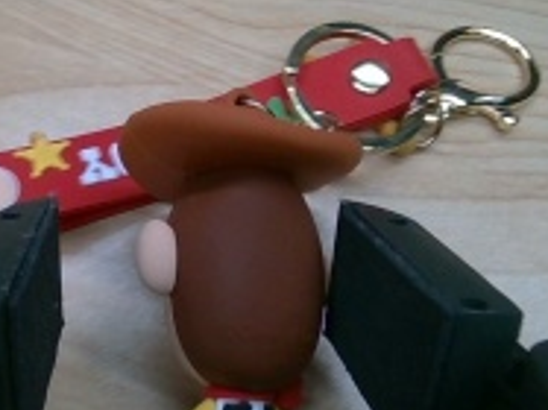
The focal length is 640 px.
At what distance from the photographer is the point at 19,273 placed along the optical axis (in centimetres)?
7.3

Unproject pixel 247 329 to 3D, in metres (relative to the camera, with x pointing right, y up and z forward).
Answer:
(-0.004, -0.018, 0.094)

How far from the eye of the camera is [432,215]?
0.134 meters

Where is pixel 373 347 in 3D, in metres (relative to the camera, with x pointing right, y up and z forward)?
(0.013, -0.019, 0.088)

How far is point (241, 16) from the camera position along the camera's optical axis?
153mm

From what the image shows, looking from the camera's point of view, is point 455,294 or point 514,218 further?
point 514,218

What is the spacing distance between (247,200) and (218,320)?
0.019 metres

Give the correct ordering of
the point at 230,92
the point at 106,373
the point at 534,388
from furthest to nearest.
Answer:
the point at 230,92 → the point at 106,373 → the point at 534,388

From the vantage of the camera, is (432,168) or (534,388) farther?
(432,168)

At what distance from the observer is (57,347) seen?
4.13 inches

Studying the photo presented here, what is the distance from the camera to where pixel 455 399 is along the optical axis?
0.076 m

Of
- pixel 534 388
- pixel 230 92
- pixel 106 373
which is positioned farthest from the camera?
pixel 230 92

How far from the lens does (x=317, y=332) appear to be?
9.0 centimetres

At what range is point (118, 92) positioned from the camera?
0.138 metres

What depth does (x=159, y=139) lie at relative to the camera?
86 mm

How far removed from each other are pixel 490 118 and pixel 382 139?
0.089ft

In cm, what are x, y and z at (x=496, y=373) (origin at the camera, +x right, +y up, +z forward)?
(2.4, -1.9, 7.5)

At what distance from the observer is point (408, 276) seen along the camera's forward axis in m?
0.080

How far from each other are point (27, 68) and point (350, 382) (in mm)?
95

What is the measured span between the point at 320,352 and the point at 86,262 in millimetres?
46

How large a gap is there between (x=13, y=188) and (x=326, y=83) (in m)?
0.066
